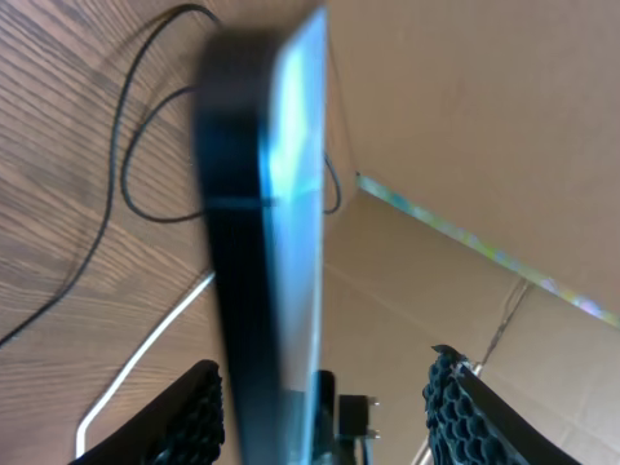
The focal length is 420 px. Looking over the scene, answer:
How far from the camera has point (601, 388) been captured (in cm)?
84.3

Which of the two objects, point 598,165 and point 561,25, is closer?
point 561,25

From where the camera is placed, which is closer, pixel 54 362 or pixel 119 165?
pixel 119 165

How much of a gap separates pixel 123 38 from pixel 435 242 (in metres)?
0.801

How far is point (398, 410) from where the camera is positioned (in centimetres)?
86.8

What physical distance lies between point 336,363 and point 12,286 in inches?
26.77

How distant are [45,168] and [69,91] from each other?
67 mm

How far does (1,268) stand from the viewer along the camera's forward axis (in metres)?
0.355

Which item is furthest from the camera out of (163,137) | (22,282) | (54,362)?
(54,362)

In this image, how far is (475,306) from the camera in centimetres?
92.0

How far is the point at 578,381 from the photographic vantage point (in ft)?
2.786

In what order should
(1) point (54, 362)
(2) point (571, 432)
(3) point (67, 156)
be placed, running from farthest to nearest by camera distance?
(2) point (571, 432) → (1) point (54, 362) → (3) point (67, 156)

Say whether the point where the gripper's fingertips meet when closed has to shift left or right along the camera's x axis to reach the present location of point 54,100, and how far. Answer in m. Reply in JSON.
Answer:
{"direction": "left", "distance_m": 0.196}

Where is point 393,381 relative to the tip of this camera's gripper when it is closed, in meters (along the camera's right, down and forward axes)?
(0.177, 0.283, 0.793)

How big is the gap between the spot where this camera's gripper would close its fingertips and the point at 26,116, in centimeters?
32.5

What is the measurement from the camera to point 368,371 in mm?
903

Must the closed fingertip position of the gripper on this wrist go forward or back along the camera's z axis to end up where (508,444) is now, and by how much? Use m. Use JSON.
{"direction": "back", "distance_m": 0.035}

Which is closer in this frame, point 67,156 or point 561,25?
point 67,156

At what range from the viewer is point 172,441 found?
6.8cm

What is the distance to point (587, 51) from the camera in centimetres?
39.4

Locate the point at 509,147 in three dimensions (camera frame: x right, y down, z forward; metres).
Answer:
(0.278, -0.118, 0.581)

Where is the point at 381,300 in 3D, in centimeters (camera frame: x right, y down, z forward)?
(16.2, 15.3, 95.1)

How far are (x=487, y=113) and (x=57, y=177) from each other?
1.639 feet

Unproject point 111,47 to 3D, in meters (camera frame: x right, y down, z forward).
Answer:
(-0.161, -0.150, 0.339)

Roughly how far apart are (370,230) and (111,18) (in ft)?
2.501

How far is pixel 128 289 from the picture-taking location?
1.664 ft

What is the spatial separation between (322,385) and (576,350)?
2.819 ft
